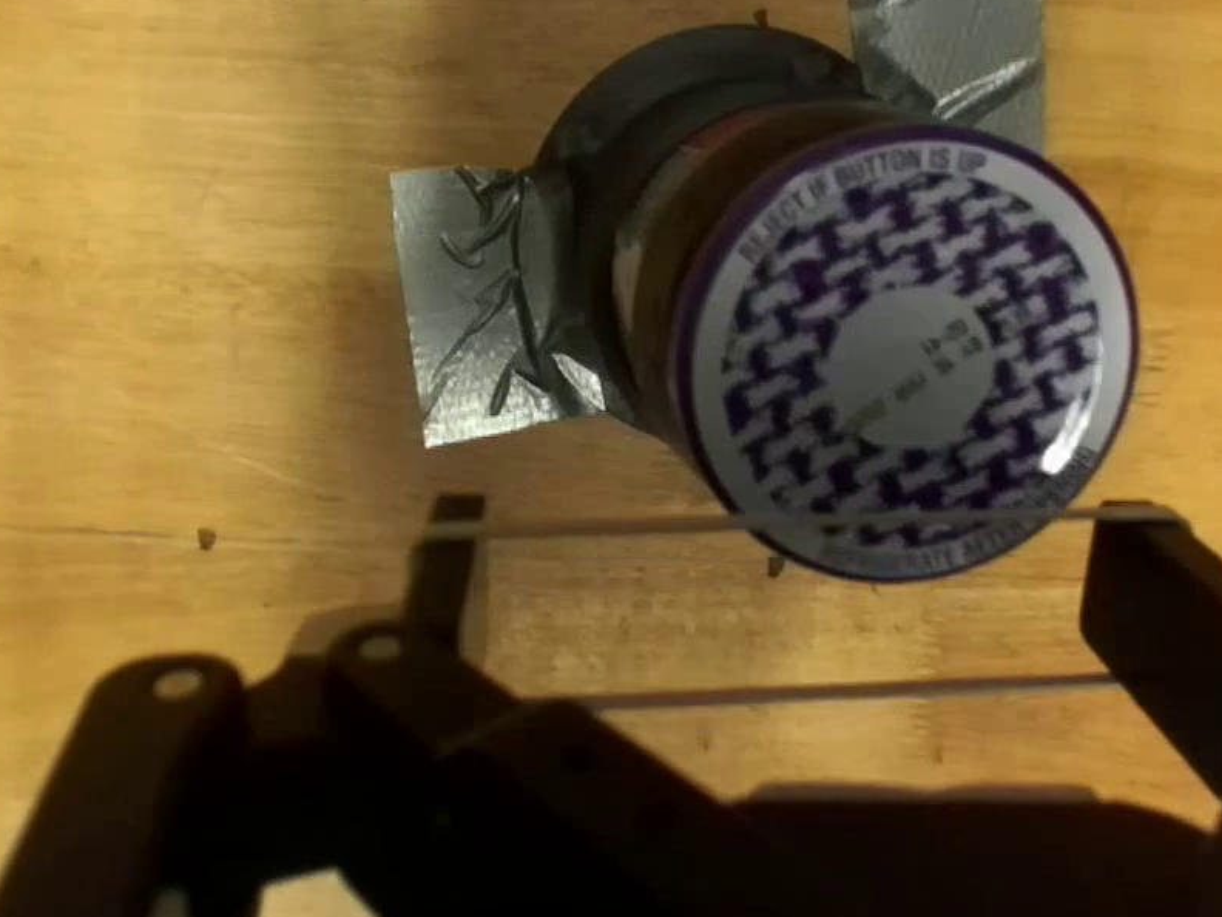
| grip width for the lid | 6.3 centimetres |
| estimated depth of the lid | 15.8 centimetres |
